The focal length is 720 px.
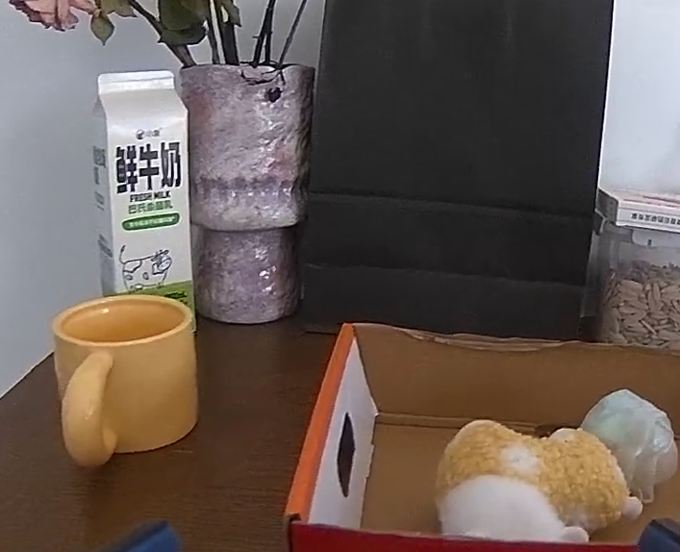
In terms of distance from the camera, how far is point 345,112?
61.2cm

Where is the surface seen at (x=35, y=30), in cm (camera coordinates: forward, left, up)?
(72.7, 34.5, 28.1)

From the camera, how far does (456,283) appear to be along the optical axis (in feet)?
2.074

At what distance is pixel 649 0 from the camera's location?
64.8 cm

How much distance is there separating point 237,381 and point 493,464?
26.8 cm

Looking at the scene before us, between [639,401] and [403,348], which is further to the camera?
[403,348]

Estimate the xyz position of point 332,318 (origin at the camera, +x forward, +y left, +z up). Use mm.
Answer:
(657, 7, -39)

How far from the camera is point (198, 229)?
0.671m

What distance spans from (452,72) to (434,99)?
28 millimetres

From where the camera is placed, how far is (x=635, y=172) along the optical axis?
27.38 inches

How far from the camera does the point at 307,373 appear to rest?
56.7cm

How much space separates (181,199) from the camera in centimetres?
60.5

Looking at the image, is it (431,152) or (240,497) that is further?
(431,152)

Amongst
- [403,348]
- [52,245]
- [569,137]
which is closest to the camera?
[403,348]

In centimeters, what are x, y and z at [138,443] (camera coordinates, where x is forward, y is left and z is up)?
(43.3, 12.9, -10.3)

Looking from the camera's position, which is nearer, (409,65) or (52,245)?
(409,65)

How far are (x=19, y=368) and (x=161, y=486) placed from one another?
1.733ft

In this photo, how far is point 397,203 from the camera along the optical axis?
625 millimetres

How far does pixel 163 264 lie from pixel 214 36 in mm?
204

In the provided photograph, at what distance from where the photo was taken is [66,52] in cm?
73.0

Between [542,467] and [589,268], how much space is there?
1.203ft

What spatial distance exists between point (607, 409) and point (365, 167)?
320mm

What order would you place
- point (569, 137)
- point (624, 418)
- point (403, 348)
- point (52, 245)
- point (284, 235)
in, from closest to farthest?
point (624, 418)
point (403, 348)
point (569, 137)
point (284, 235)
point (52, 245)
